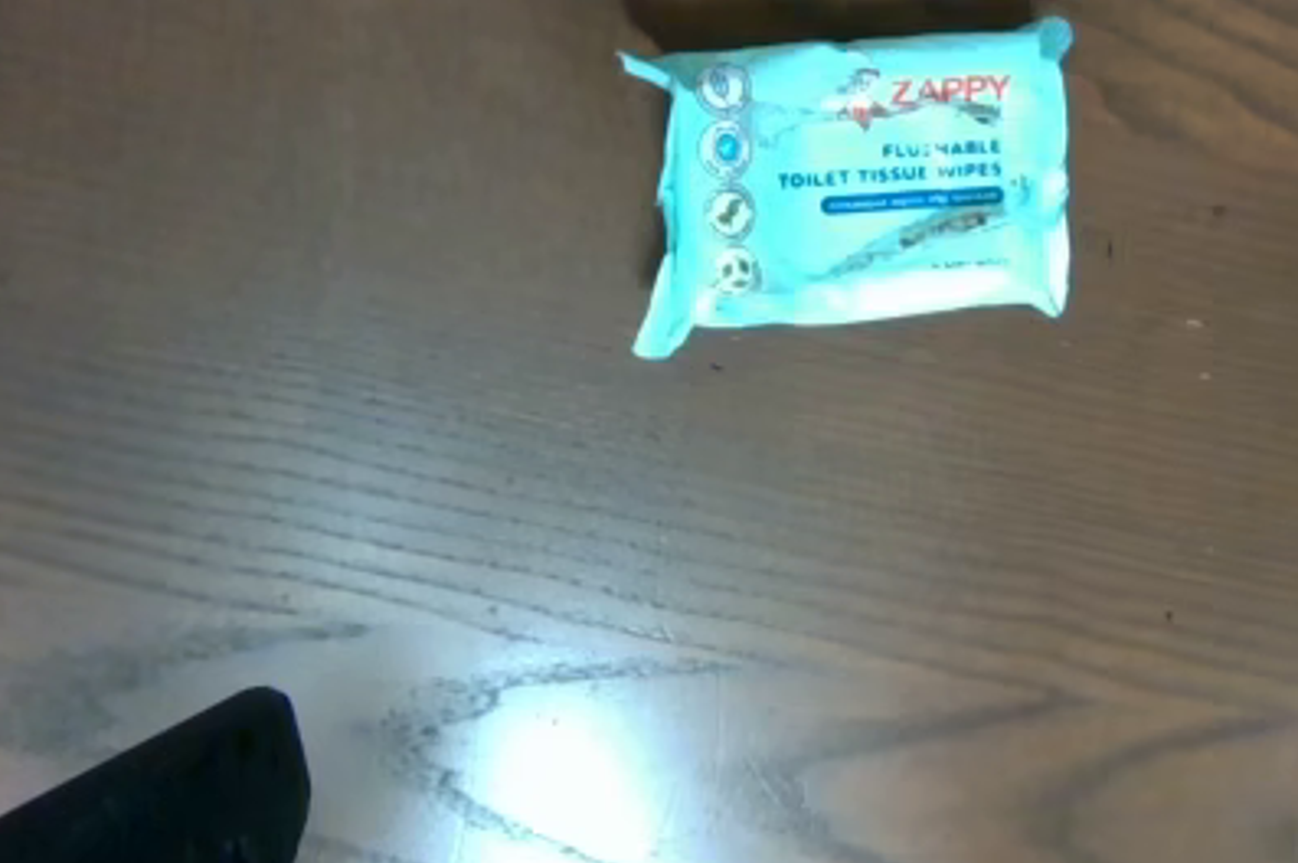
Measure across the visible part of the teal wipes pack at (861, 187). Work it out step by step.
Real size ≈ 11.0 cm
Endpoints: (659, 205), (1066, 170)
Size in the image = √((1066 - 659)² + (205 - 170)²) = 409 px
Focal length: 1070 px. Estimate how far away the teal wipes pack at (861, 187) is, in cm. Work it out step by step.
Distance = focal length · real size / size in the image = 1070 · 11.0 / 409 = 28.8 cm
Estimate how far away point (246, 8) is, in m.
0.27
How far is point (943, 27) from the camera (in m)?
0.30
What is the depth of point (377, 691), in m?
0.30
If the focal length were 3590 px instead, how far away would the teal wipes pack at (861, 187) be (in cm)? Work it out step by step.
Distance = focal length · real size / size in the image = 3590 · 11.0 / 409 = 96.6 cm
